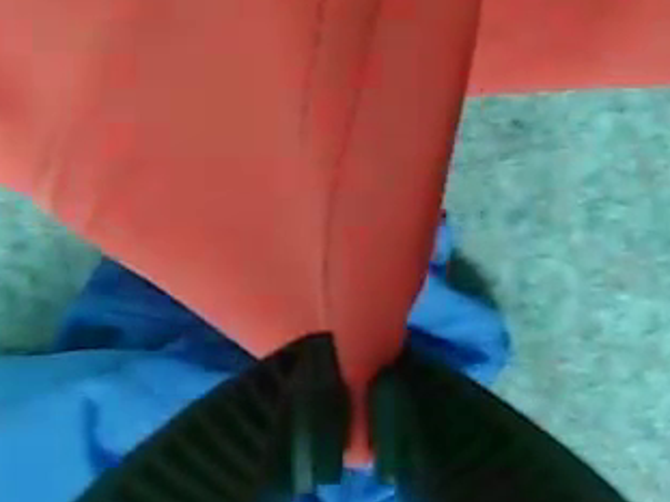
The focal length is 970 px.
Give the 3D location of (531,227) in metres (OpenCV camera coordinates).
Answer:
(0.045, -0.005, 0.221)

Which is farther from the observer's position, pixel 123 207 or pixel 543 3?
pixel 123 207

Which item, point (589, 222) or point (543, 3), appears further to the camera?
point (589, 222)

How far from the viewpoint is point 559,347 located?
0.232 metres

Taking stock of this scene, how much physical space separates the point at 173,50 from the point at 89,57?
2.2cm

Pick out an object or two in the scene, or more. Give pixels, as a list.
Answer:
- blue shirt (91,470)

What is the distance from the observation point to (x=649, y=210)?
211 millimetres

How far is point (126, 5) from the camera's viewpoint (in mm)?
204

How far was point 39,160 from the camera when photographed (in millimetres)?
221

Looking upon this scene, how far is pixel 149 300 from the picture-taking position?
0.234 m

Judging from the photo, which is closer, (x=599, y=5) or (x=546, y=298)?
(x=599, y=5)

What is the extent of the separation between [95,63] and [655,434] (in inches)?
6.15

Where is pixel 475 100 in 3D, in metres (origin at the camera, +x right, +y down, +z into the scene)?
(0.031, -0.033, 0.212)

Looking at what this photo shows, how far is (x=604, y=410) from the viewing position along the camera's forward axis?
0.774 ft

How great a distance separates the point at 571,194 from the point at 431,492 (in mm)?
125

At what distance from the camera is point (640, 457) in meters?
0.239

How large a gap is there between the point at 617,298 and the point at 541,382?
0.030 meters

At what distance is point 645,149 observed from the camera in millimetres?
205
